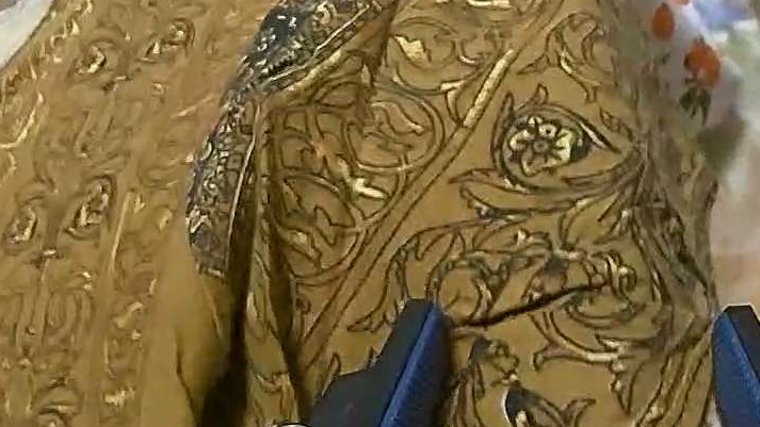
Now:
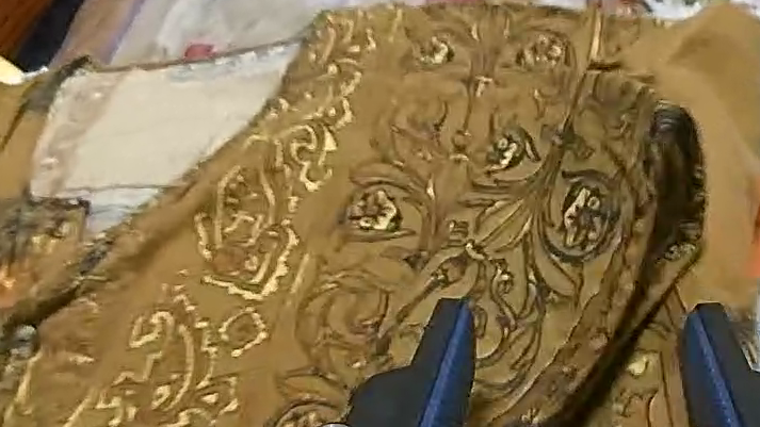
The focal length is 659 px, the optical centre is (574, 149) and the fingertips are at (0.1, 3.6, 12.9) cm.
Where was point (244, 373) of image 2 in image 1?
out of view
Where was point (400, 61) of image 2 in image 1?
out of view
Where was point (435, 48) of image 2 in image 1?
out of view
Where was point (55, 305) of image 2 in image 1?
out of view
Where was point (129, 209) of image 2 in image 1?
out of view
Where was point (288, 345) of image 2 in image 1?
[26, 168]
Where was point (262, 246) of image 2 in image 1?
[23, 111]
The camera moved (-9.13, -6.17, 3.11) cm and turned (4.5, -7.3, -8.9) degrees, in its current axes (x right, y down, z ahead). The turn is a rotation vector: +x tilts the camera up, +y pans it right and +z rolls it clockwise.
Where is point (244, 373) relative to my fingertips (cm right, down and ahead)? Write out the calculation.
In image 1: out of view, so can't triangulate
Depth by eye: about 16.0 cm
Right of the camera: about -9.2 cm
Down from the camera: about 6.3 cm
Offset = (right, down, depth) - fingertips = (-9.2, 6.3, 16.0) - (0.1, 3.6, 12.9) = (-9.3, 2.7, 3.1) cm
Would the fingertips close on that exact spot? no
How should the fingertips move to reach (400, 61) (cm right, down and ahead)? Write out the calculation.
In image 1: out of view, so can't triangulate
Depth by eye: about 24.1 cm
Right of the camera: about -6.6 cm
Down from the camera: about -3.3 cm
Offset = (right, down, depth) - fingertips = (-6.6, -3.3, 24.1) - (0.1, 3.6, 12.9) = (-6.7, -6.9, 11.2) cm
Would the fingertips close on that exact spot? no
